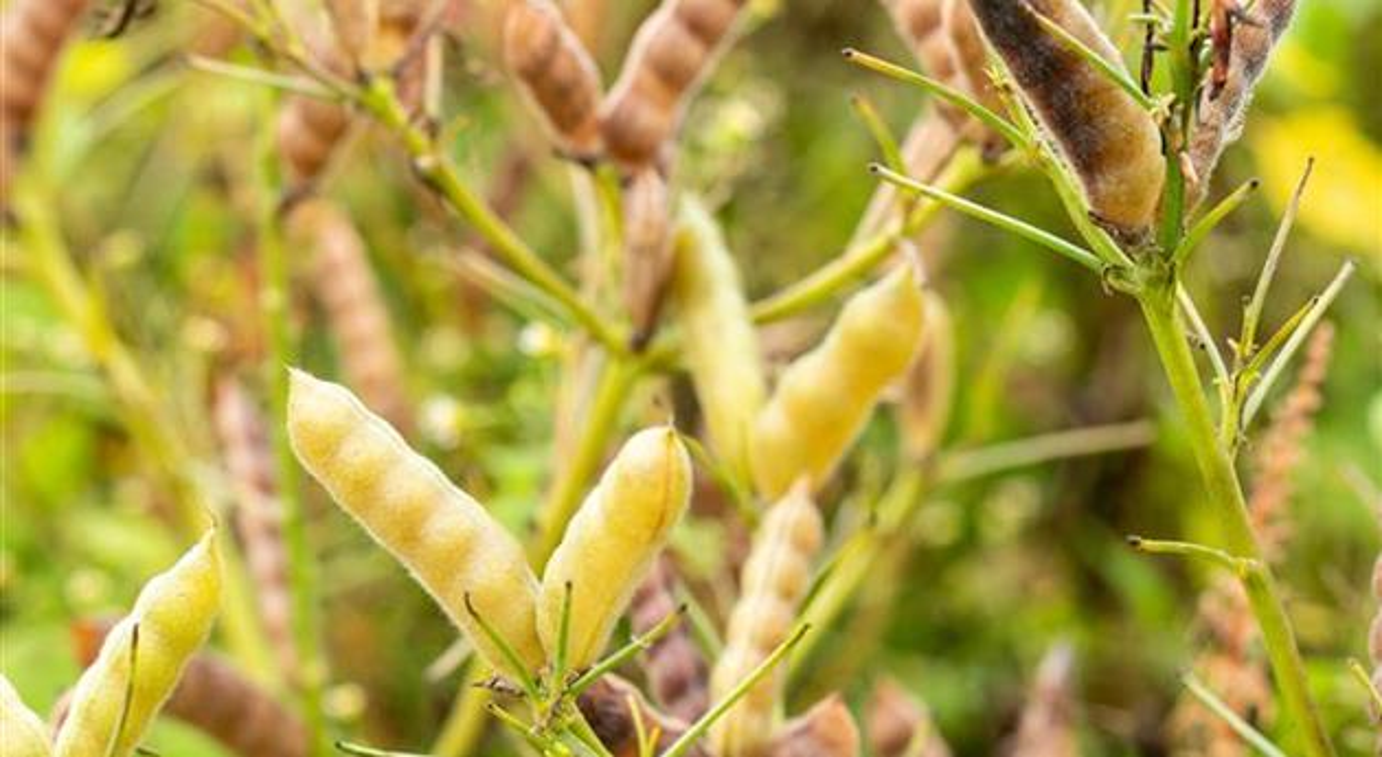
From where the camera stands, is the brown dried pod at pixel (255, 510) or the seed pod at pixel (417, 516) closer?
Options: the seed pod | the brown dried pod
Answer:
the seed pod
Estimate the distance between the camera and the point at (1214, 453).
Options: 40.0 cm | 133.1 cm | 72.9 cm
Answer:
40.0 cm
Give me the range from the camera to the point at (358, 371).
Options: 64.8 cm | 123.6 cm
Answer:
64.8 cm
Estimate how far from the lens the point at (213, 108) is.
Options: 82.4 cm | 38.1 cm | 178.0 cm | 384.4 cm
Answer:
82.4 cm
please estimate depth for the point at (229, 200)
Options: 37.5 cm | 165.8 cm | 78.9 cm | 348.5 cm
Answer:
78.9 cm
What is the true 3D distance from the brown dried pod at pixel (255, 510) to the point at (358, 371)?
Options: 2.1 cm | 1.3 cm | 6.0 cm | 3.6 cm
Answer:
6.0 cm
